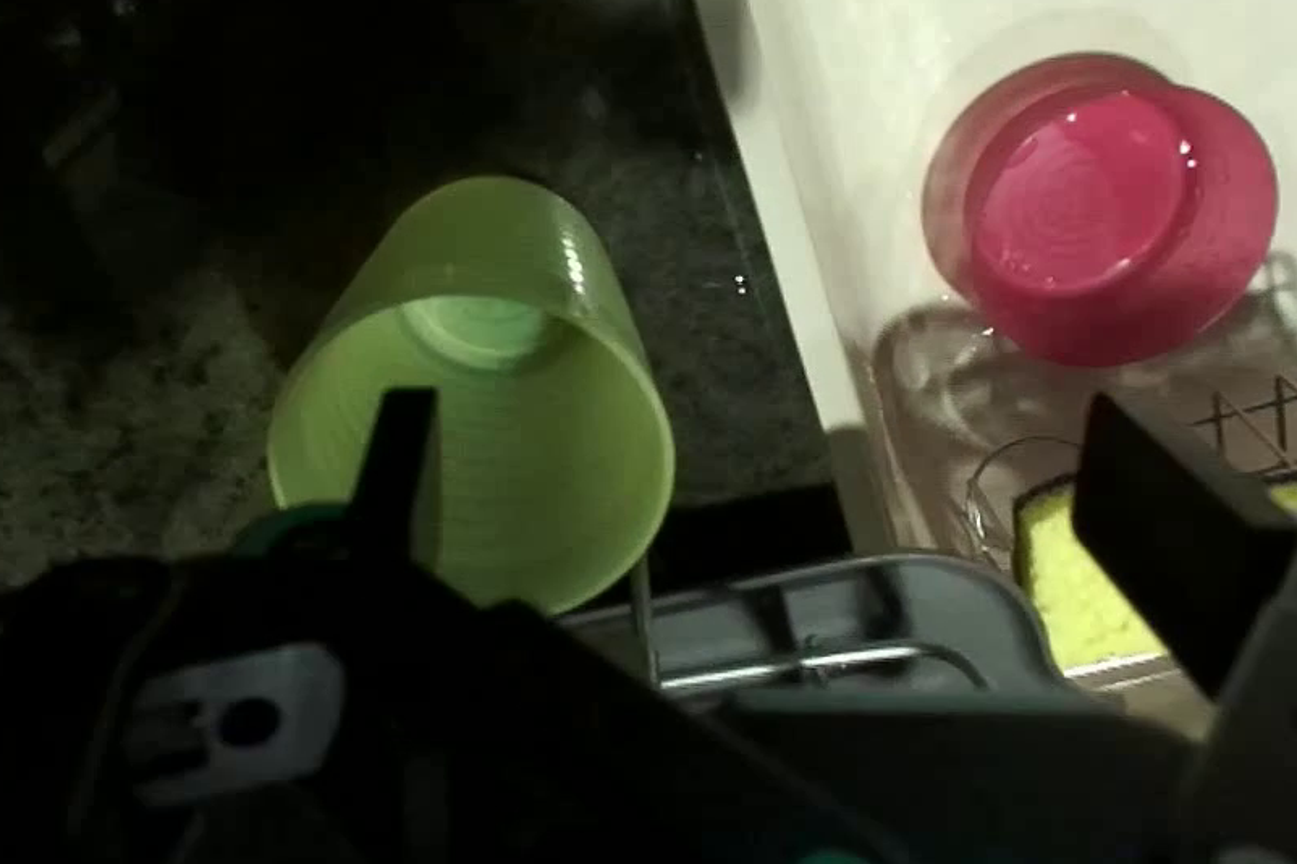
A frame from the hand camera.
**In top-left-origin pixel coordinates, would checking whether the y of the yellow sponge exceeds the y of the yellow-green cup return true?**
yes

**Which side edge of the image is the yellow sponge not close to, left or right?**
left

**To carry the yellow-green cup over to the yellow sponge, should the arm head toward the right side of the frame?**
yes

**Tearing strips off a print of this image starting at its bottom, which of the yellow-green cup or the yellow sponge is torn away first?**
the yellow sponge

